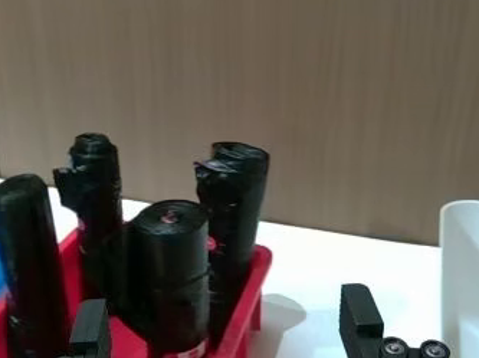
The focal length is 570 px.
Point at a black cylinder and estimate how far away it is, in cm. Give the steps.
Position in the image: (20, 209)
Opposite edges: (4, 274), (60, 267)
Size in the image = √((60 − 4)² + (274 − 267)²) = 56 px
Actual size ≈ 3.6 cm
Distance from the camera = focal length × actual size / size in the image = 570 × 3.6 / 56 = 36.6 cm
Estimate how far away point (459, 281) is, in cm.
46.6
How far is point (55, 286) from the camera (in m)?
0.391
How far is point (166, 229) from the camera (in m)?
0.325
